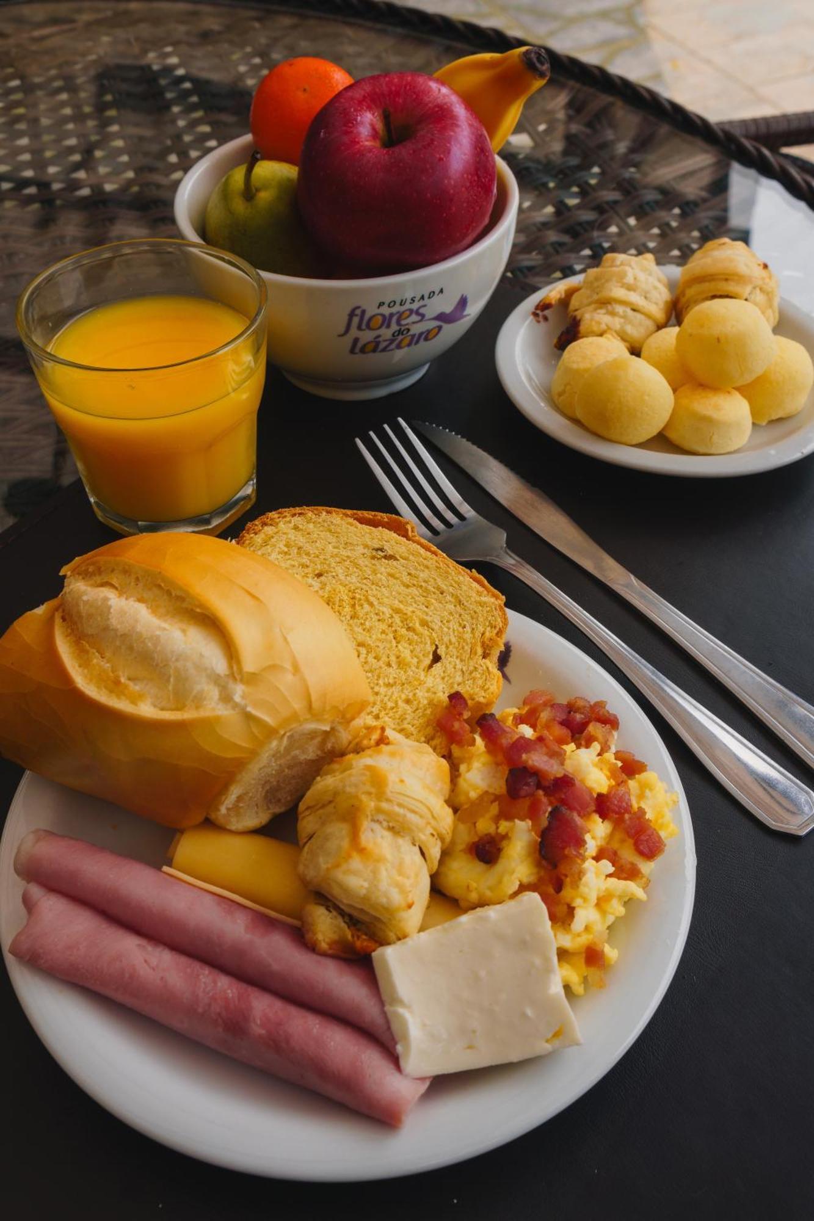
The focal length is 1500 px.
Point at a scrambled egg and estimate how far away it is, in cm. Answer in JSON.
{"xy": [523, 851], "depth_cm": 42.4}
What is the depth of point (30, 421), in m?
0.630
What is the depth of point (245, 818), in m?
0.448
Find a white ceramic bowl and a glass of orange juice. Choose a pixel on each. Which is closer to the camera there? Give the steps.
White ceramic bowl: at (366, 309), depth ≈ 55.3 cm
Glass of orange juice: at (154, 377), depth ≈ 49.9 cm
Compare the depths: 49.9 < 55.3
Closer to the camera: glass of orange juice
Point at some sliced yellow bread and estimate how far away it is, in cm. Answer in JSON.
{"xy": [394, 608], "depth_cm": 50.9}
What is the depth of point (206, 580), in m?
0.446
